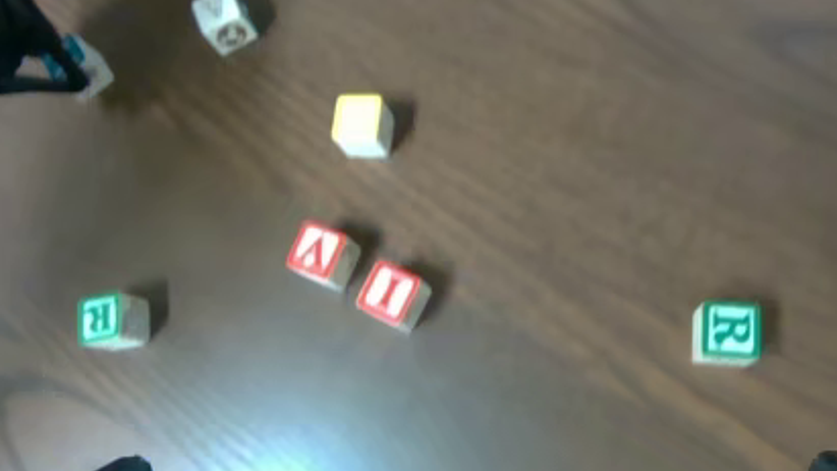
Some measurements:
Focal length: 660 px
**Question:** Find the distance between the green cube at 113,312 and the block at 728,319.
**Answer:** The distance is about 36.9 centimeters.

**Question:** Does the block at 728,319 measure wider than 2.4 centimeters across? Return a boolean.
**Answer:** true

